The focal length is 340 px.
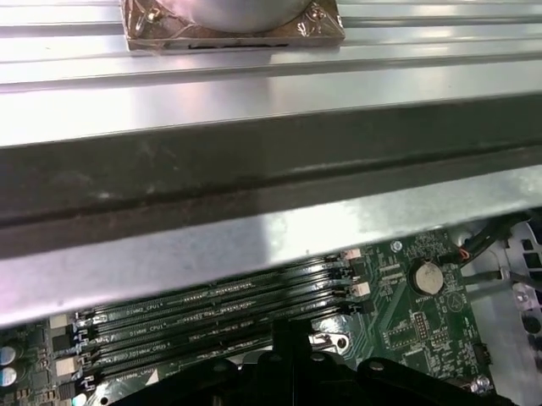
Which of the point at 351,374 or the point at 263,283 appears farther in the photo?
the point at 263,283

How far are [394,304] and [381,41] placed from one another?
0.205 m

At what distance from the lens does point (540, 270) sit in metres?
0.234

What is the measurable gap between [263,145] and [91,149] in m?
0.020

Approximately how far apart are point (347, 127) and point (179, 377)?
89mm

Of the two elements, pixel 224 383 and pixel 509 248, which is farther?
pixel 509 248

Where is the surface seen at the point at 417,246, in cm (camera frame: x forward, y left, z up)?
(21.7, -9.6, -2.6)

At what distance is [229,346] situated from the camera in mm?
177

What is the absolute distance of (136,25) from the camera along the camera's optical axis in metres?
0.217

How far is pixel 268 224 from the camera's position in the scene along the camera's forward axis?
1.64 inches

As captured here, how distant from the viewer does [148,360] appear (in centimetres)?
16.7

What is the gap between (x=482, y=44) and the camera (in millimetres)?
297

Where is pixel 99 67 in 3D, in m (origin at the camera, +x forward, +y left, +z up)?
(0.215, 0.110, 0.090)

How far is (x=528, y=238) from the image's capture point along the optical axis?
0.780 feet

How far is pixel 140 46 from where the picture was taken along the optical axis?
22.0 centimetres

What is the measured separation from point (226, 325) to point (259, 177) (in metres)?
0.154

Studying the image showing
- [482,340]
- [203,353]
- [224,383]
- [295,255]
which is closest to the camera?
[295,255]

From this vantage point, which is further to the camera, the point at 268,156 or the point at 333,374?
the point at 333,374

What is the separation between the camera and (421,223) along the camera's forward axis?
4.7 centimetres

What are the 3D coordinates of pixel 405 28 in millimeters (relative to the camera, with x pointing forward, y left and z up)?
(279, -114, 150)

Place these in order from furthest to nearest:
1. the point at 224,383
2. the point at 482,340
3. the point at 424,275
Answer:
the point at 482,340
the point at 424,275
the point at 224,383

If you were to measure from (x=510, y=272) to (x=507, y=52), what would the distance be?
0.667 feet

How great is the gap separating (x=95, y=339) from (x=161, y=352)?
3.2 cm
